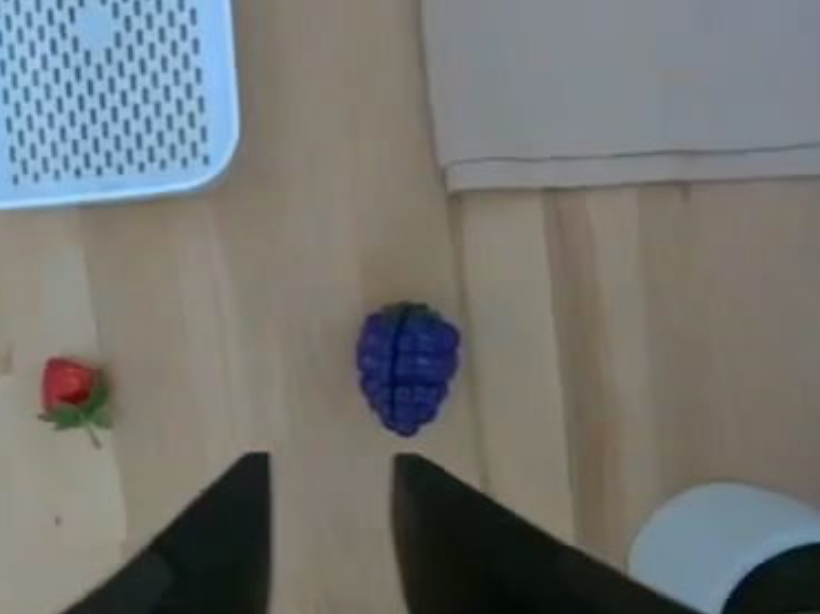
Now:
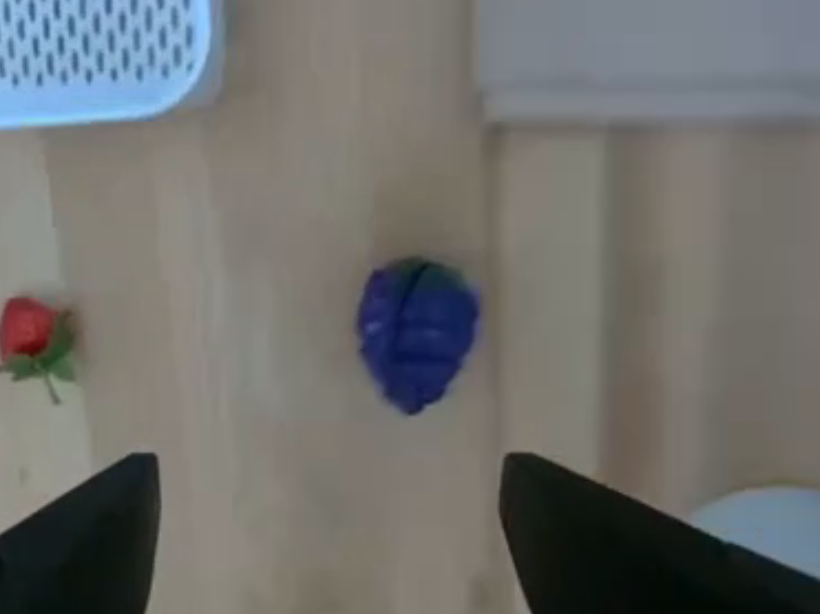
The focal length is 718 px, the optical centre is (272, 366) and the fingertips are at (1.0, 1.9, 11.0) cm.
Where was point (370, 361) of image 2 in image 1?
[368, 391]
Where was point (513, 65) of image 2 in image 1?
[467, 146]
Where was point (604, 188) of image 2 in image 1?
[548, 240]
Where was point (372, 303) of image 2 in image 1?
[368, 341]
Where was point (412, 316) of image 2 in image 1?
[405, 349]
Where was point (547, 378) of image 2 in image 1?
[519, 399]
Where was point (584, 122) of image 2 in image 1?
[526, 188]
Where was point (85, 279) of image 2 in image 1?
[117, 337]
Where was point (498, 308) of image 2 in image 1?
[472, 341]
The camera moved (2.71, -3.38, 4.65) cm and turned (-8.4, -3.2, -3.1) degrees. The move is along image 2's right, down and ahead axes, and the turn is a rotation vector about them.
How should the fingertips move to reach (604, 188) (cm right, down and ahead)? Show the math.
In image 1: (548, 240)
Lens distortion: small
Without the rotation = (548, 240) rotated by (8.4, 3.2, 3.1) degrees = (616, 141)
Shift in y = 141 - 188 = -47 px
Pixels from centre = 141 - 366 = -225 px
Depth = (focal length * move down - pixels from centre * move ahead) / shift = (718 * (-3.38) - (-225) * 4.65) / (-47) = (-2426.84 - (-1046.25)) / (-47) = -1380.59 / (-47) = 29.4 cm
Right of the camera ~ 13.7 cm
Down from the camera ~ -7.4 cm
From the fingertips = (right, down, depth) - fingertips = (13.7, -7.4, 29.4) - (1.0, 1.9, 11.0) = (12.7, -9.3, 18.4) cm
Between the fingers? no
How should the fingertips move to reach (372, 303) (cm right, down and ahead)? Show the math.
In image 1: (368, 341)
Lens distortion: small
Without the rotation = (368, 341) rotated by (8.4, 3.2, 3.1) degrees = (415, 240)
Shift in y = 240 - 303 = -63 px
Pixels from centre = 240 - 366 = -126 px
Depth = (focal length * move down - pixels from centre * move ahead) / shift = (718 * (-3.38) - (-126) * 4.65) / (-63) = (-2426.84 - (-585.9)) / (-63) = -1840.94 / (-63) = 29.2 cm
Right of the camera = (x - centre x) * depth / focal length = (372 - 272) * 29.2 / 718 = 4.1 cm
Down from the camera = (y - centre y) * depth / focal length = (303 - 366) * 29.2 / 718 = -2.6 cm
From the fingertips = (right, down, depth) - fingertips = (4.1, -2.6, 29.2) - (1.0, 1.9, 11.0) = (3.1, -4.5, 18.2) cm
Between the fingers? no
